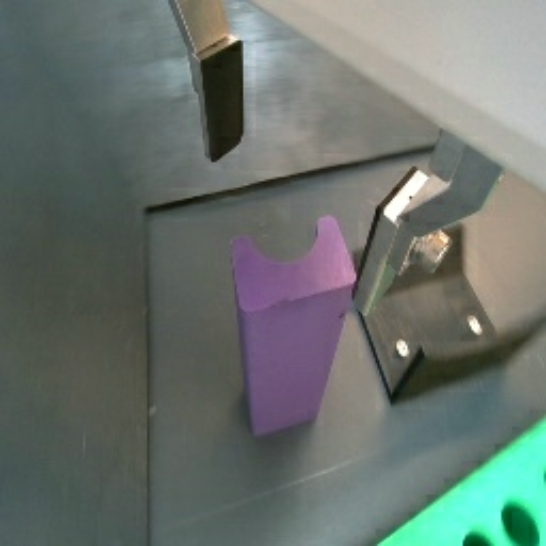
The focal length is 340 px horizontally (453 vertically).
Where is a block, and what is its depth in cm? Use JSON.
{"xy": [291, 314], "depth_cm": 17.0}
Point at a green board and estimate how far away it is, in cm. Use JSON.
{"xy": [504, 504], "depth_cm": 21.1}
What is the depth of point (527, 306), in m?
0.33
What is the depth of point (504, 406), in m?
0.29
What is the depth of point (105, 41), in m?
0.36
